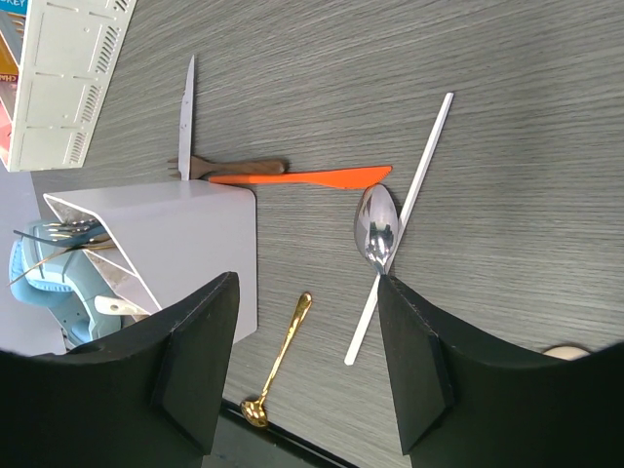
Operator: Would the tool's pointing direction hit within 0.05 metres of the silver spoon near x=375, y=224? Return a boolean.
Robot: false
Operator: fingertips—the gold spoon near x=254, y=413 distance (m)? No need to be exact. Reply in plain English.
Robot: Measured at the fingertips, my distance to the gold spoon near x=254, y=413 is 0.31 metres.
Operator: The gripper tips — how far from the orange knife near x=361, y=177 (m)? No need to be exact. Reply in plain English.
Robot: Right now, the orange knife near x=361, y=177 is 0.13 metres from the gripper tips.
Operator: Which is closer to the hand's fingertips, the brown-handled fork or the white stick? Reply in plain English.
Robot: Among the brown-handled fork and the white stick, the end effector's fingertips are closer to the white stick.
Operator: how far is the silver knife near x=187, y=99 off the gripper centerline, left or right (m)? No need to be exact. Reply in plain English.
Robot: The side offset from the fingertips to the silver knife near x=187, y=99 works out to 0.12 metres to the left.
Operator: what's the forward distance to the silver spoon near x=375, y=224 from the fingertips along the gripper's pointing direction
Answer in m. No need to be exact. Reply in plain English.
Robot: The approach-axis offset between the TCP and the silver spoon near x=375, y=224 is 0.09 metres.
